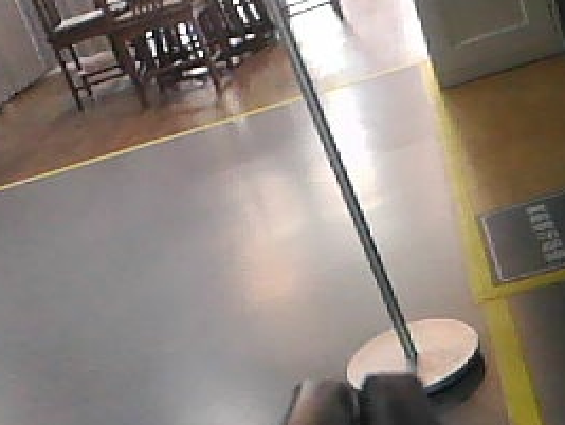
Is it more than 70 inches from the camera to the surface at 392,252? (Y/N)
Y.
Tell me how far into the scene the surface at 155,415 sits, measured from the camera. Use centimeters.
Approximately 230.4 centimeters.
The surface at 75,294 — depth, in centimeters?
Approximately 326.9 centimeters.
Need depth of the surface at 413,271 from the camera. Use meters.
Approximately 2.528 meters.
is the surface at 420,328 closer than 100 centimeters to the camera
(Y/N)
N.
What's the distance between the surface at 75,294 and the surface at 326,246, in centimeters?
Approximately 85.6 centimeters.
